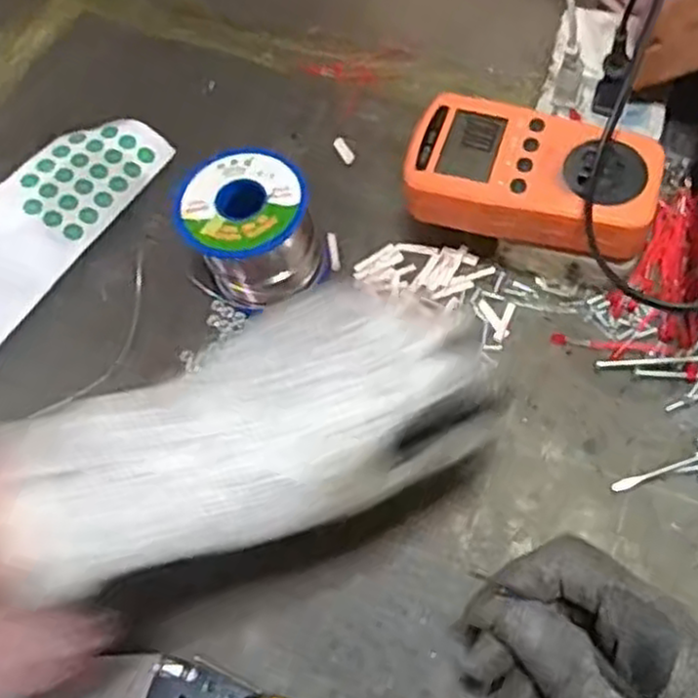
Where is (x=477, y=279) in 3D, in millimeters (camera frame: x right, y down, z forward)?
(75, -39, 413)

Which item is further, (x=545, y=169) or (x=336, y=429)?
(x=545, y=169)

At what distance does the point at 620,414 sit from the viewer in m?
0.37

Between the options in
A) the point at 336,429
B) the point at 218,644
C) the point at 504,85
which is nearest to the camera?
the point at 336,429

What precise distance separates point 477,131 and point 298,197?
99 millimetres

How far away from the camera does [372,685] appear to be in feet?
1.10

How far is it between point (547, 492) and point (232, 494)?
0.576ft

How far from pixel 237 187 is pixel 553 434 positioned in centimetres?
20.5

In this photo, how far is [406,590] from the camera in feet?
1.16

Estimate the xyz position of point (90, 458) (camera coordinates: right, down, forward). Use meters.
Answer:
(-0.076, 0.033, 0.246)

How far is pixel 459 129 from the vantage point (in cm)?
38.3

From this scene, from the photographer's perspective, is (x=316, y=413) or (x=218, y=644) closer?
(x=316, y=413)

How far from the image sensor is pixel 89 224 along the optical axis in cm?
46.0

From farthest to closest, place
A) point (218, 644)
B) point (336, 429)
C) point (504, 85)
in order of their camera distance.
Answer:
1. point (504, 85)
2. point (218, 644)
3. point (336, 429)

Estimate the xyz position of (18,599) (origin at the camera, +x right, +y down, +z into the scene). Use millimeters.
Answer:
(-92, 72, 236)

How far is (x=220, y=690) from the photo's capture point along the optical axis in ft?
1.05

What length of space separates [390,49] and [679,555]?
1.236 feet

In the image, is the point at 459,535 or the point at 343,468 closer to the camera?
the point at 343,468

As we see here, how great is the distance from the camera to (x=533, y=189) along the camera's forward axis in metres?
0.36

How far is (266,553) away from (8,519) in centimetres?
15.2

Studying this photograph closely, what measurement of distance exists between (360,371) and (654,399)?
193 millimetres

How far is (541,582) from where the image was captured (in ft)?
0.87

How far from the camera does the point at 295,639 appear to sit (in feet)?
1.15
